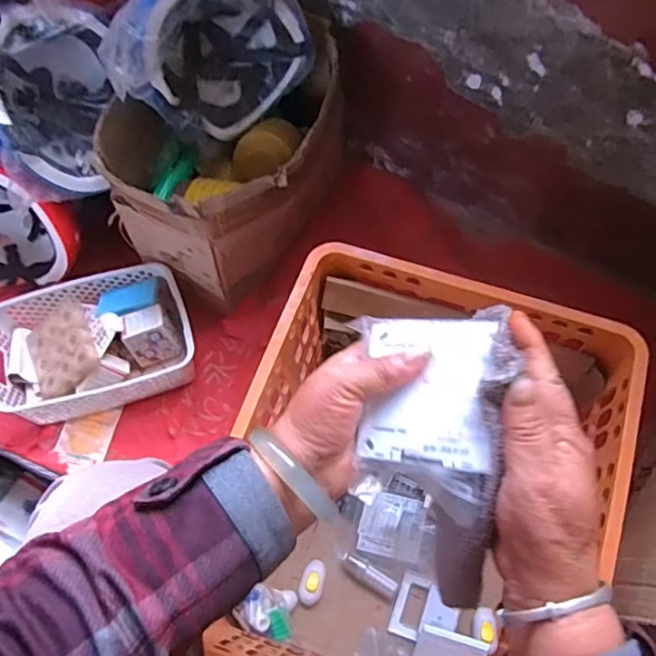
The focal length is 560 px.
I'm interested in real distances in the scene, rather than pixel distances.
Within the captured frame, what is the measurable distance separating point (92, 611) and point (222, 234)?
566mm

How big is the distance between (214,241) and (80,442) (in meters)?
0.392

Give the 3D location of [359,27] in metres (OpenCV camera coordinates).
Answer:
(0.046, -0.426, 0.879)

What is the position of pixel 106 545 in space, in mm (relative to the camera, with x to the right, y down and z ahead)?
(-123, 123, 300)

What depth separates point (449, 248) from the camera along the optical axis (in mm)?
1002

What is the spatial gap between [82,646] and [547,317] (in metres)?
0.557

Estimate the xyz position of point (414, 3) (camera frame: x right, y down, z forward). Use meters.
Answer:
(0.115, -0.417, 0.799)

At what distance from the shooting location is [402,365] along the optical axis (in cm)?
33.1

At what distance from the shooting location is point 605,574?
0.503 metres

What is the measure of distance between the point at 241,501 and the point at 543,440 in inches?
6.60

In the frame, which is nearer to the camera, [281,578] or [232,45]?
[281,578]

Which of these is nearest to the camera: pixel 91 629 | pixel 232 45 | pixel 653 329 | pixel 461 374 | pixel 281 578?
pixel 91 629

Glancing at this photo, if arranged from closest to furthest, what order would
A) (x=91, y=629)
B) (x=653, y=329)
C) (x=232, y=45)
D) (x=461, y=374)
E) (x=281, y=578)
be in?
(x=91, y=629) < (x=461, y=374) < (x=281, y=578) < (x=232, y=45) < (x=653, y=329)

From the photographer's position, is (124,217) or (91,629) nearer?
(91,629)

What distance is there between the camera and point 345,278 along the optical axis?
2.303 feet

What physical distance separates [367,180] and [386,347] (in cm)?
78.0

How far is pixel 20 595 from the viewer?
0.923 feet

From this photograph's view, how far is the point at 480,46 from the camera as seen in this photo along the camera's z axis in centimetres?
80.3

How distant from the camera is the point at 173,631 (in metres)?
0.289

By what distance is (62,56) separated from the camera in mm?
900

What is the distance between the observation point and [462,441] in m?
0.315

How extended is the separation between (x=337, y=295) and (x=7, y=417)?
1.972 ft

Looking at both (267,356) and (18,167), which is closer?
(267,356)
